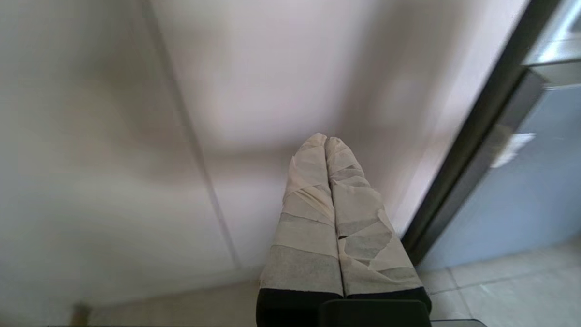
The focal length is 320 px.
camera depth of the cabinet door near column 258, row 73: 45 centimeters.
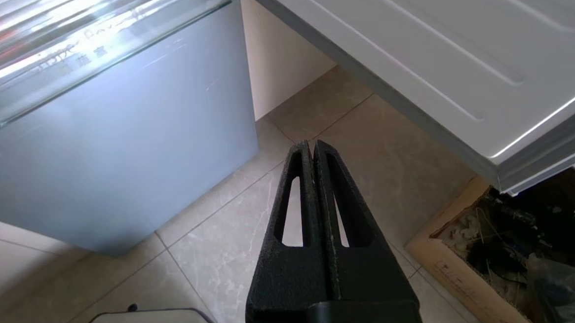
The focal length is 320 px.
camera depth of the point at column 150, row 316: 89 centimeters.
